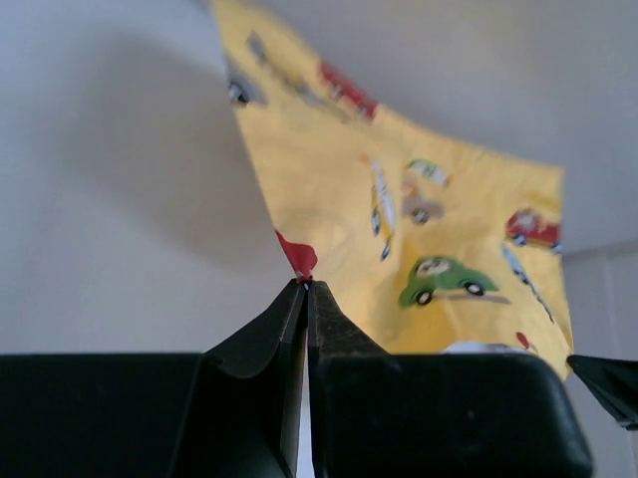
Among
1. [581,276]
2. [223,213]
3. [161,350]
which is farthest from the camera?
[581,276]

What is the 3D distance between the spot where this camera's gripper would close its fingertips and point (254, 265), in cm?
29.7

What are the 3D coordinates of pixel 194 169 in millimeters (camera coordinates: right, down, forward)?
(-136, -80, 417)

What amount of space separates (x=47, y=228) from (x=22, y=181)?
42 millimetres

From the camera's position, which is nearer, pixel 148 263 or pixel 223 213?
pixel 148 263

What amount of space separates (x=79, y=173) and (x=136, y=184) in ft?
0.156

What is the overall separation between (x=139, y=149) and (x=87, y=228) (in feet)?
0.310

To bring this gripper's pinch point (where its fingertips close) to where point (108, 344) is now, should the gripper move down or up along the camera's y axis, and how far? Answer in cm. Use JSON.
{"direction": "down", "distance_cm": 6.8}

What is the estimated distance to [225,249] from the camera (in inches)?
16.51

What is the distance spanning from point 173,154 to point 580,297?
924mm

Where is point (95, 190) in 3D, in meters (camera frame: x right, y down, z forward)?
(-0.204, -0.049, 0.348)

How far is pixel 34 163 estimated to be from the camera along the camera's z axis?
12.68 inches

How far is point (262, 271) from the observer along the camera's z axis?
0.443 meters

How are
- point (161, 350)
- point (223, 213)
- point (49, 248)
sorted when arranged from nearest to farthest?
point (49, 248) → point (161, 350) → point (223, 213)

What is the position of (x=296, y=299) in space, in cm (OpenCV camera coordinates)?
(-0.8, 1.6, 11.8)

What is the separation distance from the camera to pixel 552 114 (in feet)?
1.846

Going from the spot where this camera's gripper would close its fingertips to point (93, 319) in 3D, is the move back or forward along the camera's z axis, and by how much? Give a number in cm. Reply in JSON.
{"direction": "forward", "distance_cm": 17.6}

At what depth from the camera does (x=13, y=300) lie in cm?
29.4

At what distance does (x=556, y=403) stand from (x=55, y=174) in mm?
394

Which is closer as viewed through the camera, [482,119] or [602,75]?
[602,75]

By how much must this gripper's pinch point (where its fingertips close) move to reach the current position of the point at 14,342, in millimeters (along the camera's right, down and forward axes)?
(-224, 57, 140)

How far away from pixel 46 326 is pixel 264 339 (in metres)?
0.300

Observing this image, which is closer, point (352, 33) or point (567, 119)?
point (352, 33)

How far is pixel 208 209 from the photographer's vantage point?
1.367 feet

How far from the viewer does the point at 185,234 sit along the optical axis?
39.4 centimetres

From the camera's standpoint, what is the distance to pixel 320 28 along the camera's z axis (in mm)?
502

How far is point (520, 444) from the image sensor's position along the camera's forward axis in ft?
0.096
